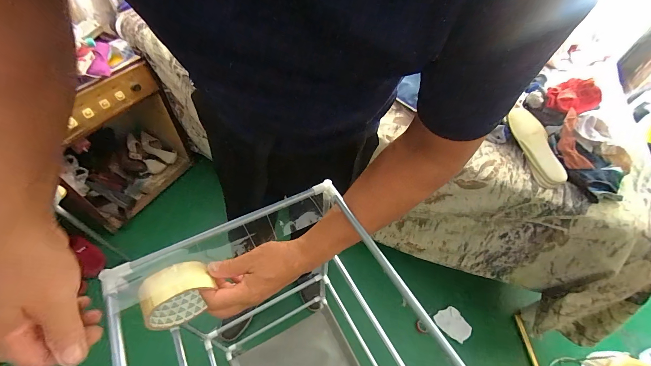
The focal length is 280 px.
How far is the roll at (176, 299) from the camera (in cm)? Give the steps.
Endpoints: (141, 313), (214, 280)
Physical size ≈ 10.0 cm
Apparent size = √((214 − 141)² + (313 − 280)²) = 80 px
Distance = focal length × physical size / apparent size = 280 × 10.0 / 80 = 35.0 cm
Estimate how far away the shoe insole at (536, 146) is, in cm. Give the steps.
Endpoints: (515, 105), (556, 187)
Physical size ≈ 24.9 cm
Apparent size = √((556 − 515)² + (187 − 105)²) = 92 px
Distance = focal length × physical size / apparent size = 280 × 24.9 / 92 = 75.8 cm
